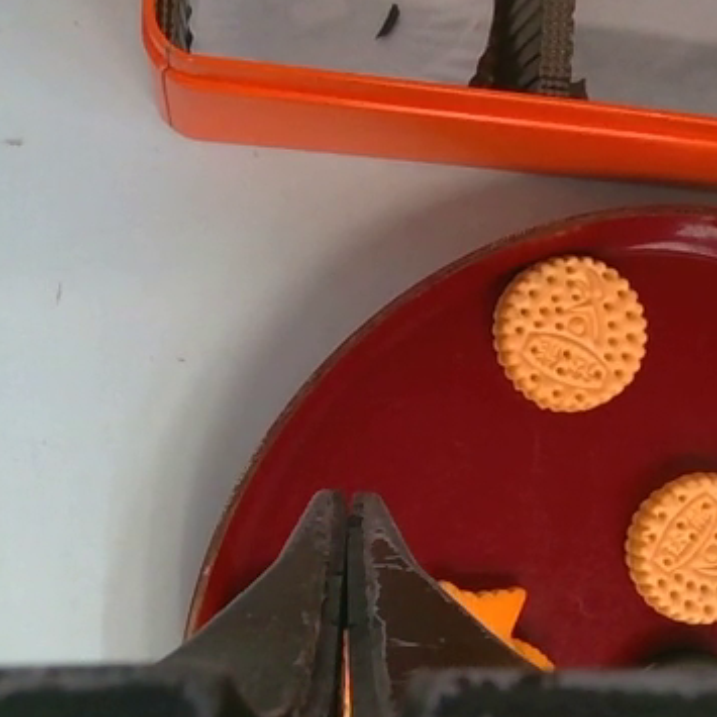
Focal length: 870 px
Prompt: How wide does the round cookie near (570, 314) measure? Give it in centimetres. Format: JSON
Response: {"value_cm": 4.7}

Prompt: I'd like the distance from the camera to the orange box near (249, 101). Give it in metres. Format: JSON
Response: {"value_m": 0.219}

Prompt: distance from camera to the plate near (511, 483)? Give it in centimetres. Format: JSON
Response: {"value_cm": 27.4}

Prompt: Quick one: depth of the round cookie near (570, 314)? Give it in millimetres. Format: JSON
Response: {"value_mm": 266}

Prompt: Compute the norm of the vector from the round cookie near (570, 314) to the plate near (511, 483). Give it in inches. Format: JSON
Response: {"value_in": 2.2}

